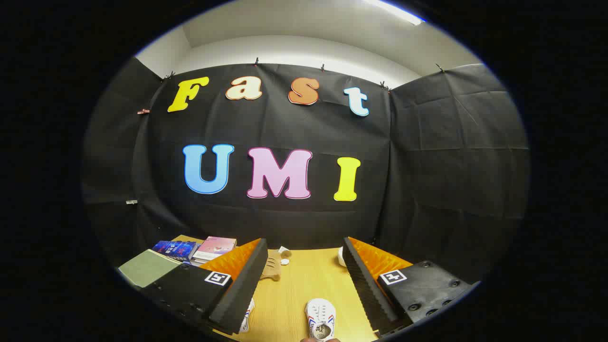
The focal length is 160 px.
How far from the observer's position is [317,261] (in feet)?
2.166

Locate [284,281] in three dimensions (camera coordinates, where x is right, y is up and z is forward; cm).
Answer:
(-9.4, -48.4, 49.1)

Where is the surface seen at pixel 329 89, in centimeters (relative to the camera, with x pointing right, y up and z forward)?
(14.4, 66.9, 87.2)

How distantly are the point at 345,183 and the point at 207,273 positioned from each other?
35.37 inches

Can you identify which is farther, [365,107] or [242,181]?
[365,107]

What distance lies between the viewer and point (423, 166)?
2.395 feet

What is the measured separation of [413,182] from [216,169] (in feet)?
3.788

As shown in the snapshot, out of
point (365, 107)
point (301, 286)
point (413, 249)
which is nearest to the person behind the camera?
point (301, 286)

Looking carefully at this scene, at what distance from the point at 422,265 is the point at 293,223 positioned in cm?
85.5

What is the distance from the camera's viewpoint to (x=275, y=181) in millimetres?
837

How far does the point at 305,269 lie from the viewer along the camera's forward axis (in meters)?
0.586

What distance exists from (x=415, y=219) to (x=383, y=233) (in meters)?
0.295

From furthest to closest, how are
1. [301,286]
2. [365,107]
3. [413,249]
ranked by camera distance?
[365,107]
[413,249]
[301,286]

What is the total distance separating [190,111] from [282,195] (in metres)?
0.874

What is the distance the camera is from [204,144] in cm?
74.3

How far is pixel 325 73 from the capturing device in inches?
34.10

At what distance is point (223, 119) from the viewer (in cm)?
75.5

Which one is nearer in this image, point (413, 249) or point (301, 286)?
point (301, 286)

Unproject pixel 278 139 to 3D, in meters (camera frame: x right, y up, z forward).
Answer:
(-0.160, 0.239, 0.826)

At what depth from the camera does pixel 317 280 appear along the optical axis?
0.505 metres

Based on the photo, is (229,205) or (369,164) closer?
(229,205)

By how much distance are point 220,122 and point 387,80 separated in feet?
4.515

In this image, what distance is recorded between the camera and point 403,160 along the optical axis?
87.6 cm
